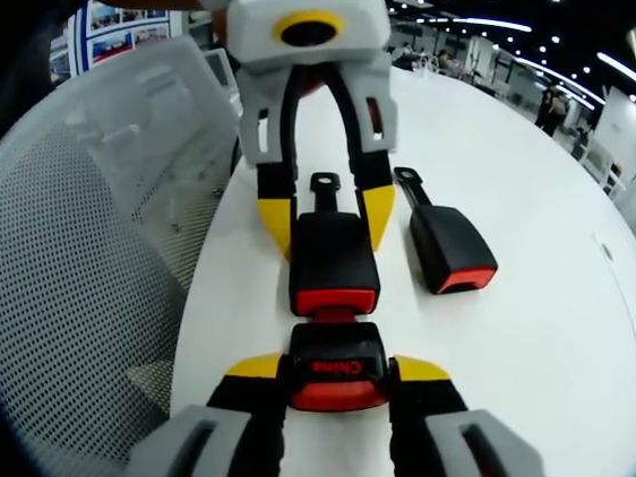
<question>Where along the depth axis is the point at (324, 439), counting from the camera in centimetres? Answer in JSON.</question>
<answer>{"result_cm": 9}</answer>
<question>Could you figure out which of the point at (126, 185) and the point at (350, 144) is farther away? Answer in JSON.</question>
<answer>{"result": "point at (126, 185)"}</answer>
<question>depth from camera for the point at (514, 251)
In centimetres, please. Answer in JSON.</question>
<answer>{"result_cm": 18}</answer>
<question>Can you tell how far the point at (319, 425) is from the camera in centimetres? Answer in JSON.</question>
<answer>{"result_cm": 10}</answer>
